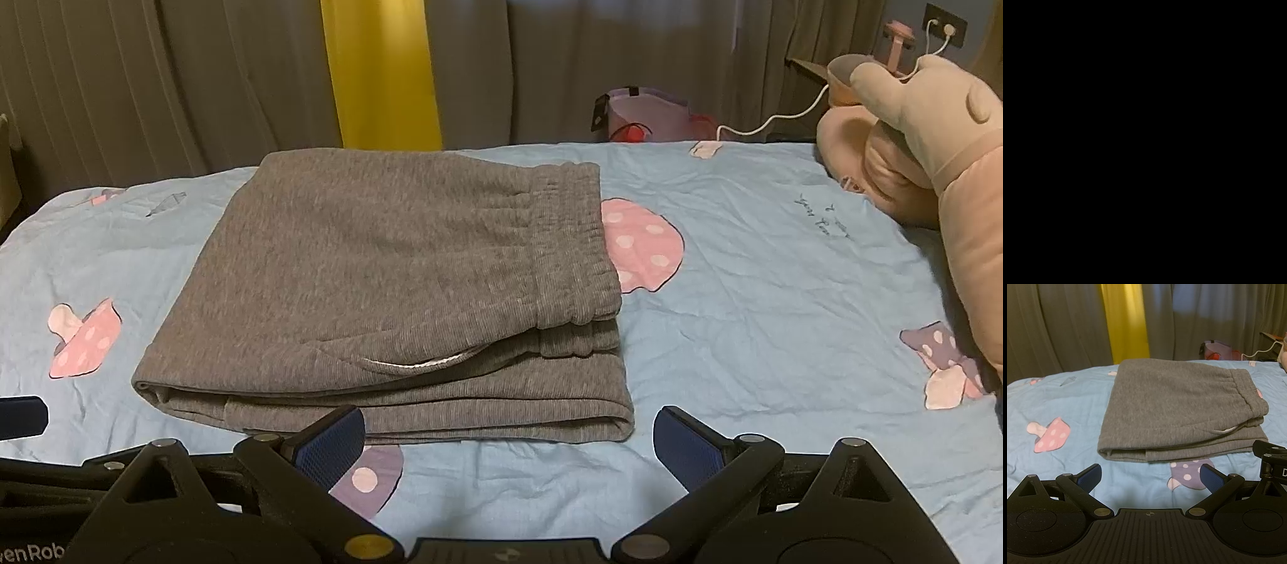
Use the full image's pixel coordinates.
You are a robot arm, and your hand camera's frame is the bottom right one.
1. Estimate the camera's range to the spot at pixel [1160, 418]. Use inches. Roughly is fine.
12 in
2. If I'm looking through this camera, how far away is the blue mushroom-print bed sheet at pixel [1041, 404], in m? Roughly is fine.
0.41 m
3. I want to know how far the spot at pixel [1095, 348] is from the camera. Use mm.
1042 mm
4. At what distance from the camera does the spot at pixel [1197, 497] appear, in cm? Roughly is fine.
23 cm
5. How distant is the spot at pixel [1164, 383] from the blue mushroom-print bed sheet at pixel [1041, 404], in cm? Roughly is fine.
36 cm
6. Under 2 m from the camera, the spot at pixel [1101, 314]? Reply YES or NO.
YES
